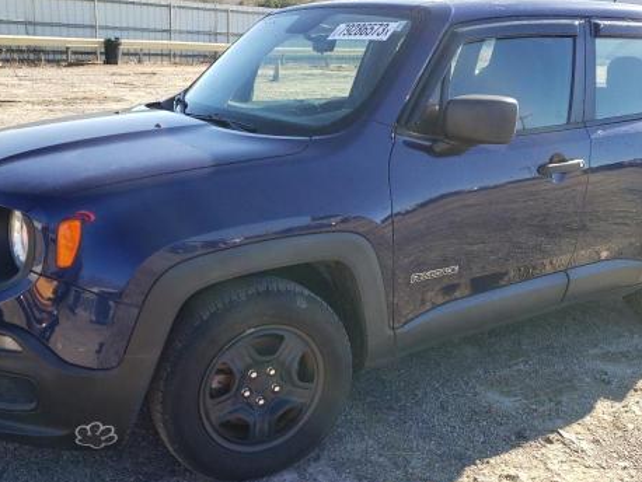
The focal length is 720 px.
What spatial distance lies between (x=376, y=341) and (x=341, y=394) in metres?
0.26

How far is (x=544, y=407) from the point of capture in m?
3.47

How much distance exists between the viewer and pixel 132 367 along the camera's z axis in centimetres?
244

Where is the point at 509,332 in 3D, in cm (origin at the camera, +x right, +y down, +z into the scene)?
(113, 55, 427)

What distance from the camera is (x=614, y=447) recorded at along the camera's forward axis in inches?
124

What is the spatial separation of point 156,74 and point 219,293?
19137 millimetres

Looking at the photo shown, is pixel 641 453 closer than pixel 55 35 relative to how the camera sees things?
Yes

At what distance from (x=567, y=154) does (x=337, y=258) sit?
4.62 feet

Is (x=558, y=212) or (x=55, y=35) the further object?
(x=55, y=35)

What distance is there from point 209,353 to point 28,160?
1015mm

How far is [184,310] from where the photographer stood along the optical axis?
2564mm

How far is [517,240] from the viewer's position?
3.33 metres

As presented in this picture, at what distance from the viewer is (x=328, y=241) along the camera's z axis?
8.79ft

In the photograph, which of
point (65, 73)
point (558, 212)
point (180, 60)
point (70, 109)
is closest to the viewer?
point (558, 212)

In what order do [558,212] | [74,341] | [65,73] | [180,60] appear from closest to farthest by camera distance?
[74,341], [558,212], [65,73], [180,60]

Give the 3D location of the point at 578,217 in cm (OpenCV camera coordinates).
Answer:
(127, -11, 353)

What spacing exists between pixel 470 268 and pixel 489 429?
745 millimetres

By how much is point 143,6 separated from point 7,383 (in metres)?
28.1

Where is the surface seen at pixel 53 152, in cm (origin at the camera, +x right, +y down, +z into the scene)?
(-104, -35, 280)

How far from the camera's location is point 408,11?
128 inches

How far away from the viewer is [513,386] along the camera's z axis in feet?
12.0

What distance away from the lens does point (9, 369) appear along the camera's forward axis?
2390 millimetres

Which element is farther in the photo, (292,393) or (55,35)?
(55,35)
